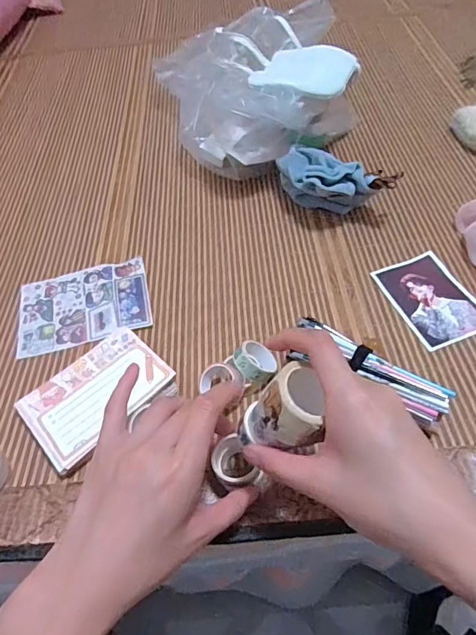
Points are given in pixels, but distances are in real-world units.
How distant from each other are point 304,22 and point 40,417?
622 mm

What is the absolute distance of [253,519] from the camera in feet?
1.074

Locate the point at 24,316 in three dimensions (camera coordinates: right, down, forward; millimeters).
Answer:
(-226, -1, 471)

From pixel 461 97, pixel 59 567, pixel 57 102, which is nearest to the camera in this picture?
pixel 59 567

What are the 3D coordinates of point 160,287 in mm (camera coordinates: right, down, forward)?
(-85, -33, 486)

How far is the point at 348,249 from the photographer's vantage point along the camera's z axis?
0.493 metres

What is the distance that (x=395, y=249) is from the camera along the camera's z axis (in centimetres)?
48.9

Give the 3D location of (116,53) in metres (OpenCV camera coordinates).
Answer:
(-0.231, -0.500, 0.831)

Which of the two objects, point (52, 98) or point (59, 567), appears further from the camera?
point (52, 98)

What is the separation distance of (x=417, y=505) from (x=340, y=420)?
0.175ft

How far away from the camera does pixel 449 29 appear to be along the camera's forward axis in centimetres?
81.3

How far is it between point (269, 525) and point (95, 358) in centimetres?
21.3

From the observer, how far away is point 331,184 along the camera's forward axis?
1.612ft

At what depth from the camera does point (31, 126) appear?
0.726 meters

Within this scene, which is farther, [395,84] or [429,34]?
[429,34]

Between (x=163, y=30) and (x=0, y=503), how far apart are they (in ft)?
2.940

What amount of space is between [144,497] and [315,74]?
1.628 ft

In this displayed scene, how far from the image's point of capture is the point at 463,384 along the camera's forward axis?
38.2 centimetres

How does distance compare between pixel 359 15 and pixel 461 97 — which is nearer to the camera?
pixel 461 97

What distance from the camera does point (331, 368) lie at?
247 millimetres

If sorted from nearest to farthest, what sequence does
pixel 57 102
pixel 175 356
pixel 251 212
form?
pixel 175 356 < pixel 251 212 < pixel 57 102

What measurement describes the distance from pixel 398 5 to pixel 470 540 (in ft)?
3.359

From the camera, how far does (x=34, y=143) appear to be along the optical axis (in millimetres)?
712
